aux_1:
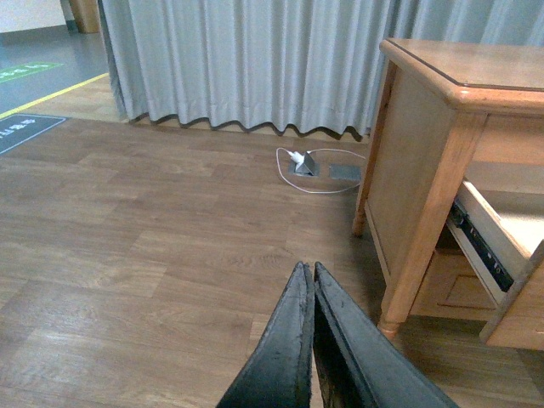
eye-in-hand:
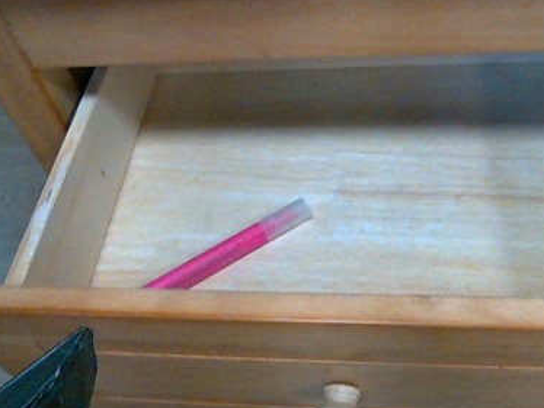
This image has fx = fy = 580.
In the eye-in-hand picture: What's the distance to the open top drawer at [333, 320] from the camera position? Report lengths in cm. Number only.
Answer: 23.2
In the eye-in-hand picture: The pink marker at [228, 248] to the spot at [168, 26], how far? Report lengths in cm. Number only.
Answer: 14.1
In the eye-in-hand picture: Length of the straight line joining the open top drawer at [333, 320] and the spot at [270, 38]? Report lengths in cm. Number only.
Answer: 16.4
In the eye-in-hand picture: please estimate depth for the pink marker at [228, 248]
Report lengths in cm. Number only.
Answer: 37.3
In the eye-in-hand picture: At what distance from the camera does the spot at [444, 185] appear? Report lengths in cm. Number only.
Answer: 39.6
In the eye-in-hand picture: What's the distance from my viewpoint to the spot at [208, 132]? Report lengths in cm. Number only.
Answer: 45.2
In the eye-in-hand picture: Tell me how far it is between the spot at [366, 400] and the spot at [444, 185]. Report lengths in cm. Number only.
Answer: 16.7
